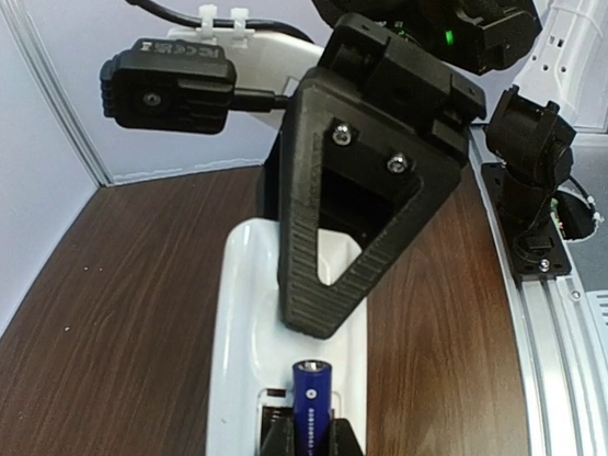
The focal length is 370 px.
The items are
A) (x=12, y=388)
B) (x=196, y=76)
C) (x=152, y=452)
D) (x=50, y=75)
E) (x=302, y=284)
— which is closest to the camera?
(x=302, y=284)

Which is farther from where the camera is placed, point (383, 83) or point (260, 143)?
point (260, 143)

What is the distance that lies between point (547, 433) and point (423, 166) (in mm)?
265

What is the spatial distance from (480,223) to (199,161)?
495mm

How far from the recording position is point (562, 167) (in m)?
0.29

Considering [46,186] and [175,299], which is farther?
[46,186]

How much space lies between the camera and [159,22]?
1.626ft

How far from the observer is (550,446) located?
8.39 inches

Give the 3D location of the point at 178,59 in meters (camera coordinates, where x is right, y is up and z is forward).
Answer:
(-0.047, 0.063, 0.124)

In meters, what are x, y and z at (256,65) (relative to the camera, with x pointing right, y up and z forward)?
(-0.020, 0.069, 0.145)

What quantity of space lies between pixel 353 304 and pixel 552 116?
28.8 cm

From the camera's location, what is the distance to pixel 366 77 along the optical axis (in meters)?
0.12

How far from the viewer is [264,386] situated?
3.65 inches

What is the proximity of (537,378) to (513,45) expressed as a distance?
0.26 meters

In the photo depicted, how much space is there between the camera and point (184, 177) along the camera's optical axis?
0.63 metres

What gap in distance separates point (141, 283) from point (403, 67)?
44.0 cm

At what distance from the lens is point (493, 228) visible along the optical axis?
393 millimetres

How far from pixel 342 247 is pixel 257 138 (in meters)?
0.52

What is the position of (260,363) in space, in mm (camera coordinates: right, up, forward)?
(-12, -37, 95)

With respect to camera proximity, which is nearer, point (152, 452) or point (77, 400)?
point (152, 452)

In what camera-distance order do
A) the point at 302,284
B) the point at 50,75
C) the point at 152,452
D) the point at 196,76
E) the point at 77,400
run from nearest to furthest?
1. the point at 302,284
2. the point at 196,76
3. the point at 152,452
4. the point at 77,400
5. the point at 50,75

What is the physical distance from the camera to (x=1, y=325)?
1.506ft

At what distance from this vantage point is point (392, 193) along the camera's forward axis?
0.425 feet
